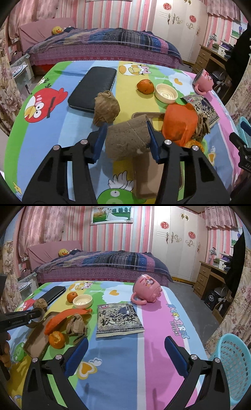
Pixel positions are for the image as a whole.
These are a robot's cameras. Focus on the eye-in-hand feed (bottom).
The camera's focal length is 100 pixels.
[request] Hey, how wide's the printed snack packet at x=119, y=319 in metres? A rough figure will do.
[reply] 0.09 m
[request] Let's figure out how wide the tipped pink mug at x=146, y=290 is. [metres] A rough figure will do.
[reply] 0.08 m
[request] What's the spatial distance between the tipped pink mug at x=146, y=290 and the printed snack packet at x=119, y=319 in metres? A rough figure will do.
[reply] 0.12 m
